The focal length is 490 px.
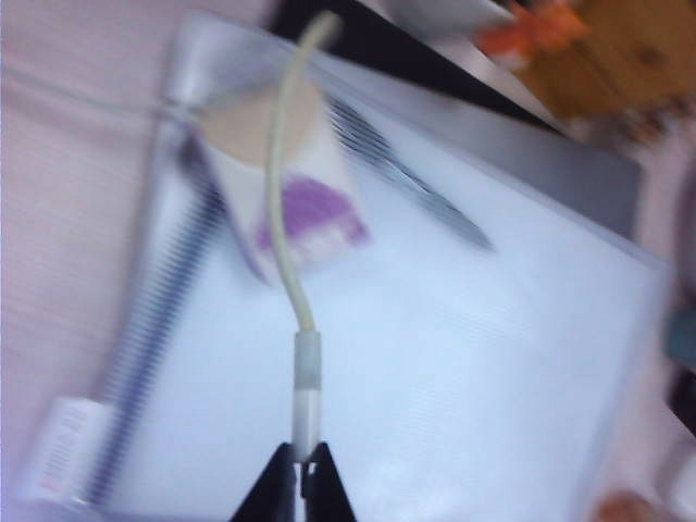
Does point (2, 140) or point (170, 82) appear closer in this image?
point (2, 140)

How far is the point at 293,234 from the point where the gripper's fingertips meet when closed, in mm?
125

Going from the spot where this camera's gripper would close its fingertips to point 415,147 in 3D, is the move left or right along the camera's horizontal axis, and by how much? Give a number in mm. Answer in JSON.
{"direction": "right", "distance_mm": 42}

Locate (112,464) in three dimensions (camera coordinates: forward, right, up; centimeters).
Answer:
(20.8, -10.1, -8.6)

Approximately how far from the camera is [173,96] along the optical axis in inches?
9.32

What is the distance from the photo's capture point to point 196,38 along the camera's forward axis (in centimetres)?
22.5

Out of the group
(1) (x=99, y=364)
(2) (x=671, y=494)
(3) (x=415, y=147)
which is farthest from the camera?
(2) (x=671, y=494)

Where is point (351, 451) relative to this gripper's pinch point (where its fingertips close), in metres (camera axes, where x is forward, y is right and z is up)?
(0.168, 0.008, -0.065)

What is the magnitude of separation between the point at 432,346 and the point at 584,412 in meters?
0.143

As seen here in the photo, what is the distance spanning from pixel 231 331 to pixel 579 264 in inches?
9.02

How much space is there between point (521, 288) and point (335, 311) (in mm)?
126

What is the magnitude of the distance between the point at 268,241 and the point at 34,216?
10.3cm

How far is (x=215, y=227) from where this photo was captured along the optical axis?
223 millimetres

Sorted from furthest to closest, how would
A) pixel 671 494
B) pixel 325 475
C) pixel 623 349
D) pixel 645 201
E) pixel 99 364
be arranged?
pixel 671 494
pixel 645 201
pixel 623 349
pixel 99 364
pixel 325 475

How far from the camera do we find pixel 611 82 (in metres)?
0.299

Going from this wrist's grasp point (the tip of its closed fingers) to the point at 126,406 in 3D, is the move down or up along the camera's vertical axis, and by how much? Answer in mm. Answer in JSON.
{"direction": "down", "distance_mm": 25}

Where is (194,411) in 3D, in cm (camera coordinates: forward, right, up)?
(22.3, -7.2, -6.8)

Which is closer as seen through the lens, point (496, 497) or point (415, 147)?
point (415, 147)

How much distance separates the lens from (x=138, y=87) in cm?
23.2

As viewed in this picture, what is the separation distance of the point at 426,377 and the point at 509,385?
0.208ft

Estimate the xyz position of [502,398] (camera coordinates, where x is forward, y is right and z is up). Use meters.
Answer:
(0.309, 0.093, -0.087)

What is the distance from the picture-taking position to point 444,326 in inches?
11.16

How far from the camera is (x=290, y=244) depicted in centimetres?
20.9

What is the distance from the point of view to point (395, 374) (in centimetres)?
27.2

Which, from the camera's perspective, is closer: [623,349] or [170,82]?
[170,82]

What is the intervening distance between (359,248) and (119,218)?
4.53 inches

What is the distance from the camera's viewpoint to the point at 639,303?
14.16 inches
